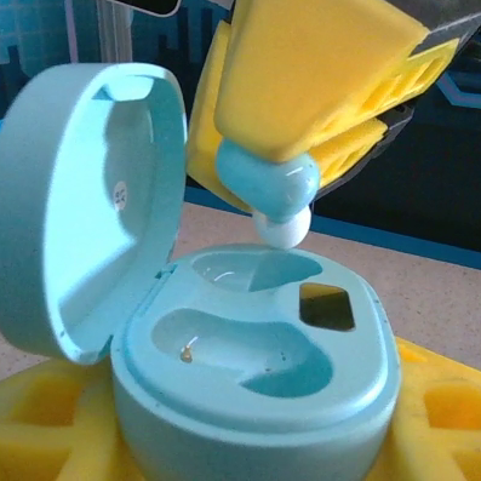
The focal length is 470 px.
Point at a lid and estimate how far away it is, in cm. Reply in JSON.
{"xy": [85, 178], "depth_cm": 6.8}
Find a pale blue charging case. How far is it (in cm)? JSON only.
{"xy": [235, 387], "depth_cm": 5.4}
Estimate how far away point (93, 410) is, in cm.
6.3
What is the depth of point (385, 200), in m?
0.710
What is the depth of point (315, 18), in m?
0.083
